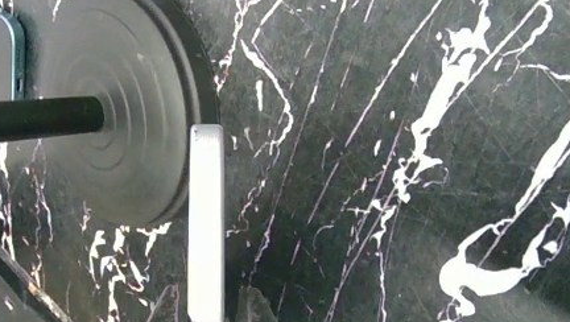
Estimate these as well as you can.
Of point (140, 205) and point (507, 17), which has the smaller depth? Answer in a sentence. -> That's point (507, 17).
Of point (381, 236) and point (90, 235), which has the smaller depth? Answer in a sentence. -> That's point (381, 236).
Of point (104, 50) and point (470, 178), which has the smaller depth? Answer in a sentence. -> That's point (470, 178).
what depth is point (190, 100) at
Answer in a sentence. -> It's roughly 23.0cm from the lens.
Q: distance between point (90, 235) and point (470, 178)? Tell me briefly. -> Roughly 21.9cm.
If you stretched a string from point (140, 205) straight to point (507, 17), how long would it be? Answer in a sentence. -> It's about 17.3cm.
